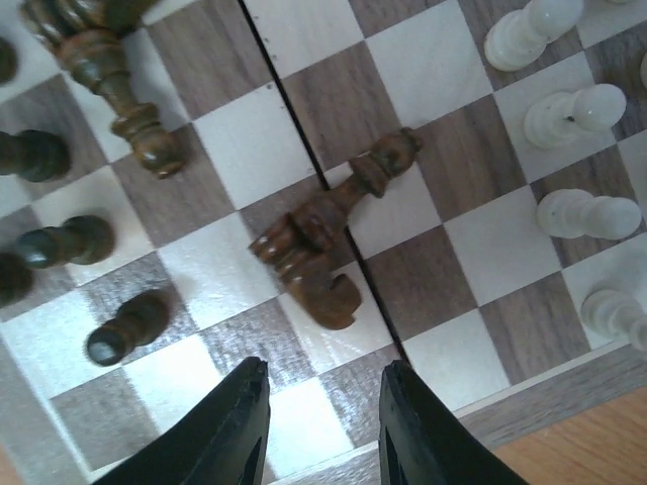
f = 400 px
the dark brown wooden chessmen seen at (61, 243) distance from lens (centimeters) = 10.5
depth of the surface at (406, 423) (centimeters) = 6.8
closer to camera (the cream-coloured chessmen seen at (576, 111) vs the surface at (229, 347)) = cream-coloured chessmen seen at (576, 111)
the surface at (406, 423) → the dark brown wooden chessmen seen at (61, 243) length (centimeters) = 9.8
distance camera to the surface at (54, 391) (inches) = 5.4
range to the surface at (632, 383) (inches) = 5.3
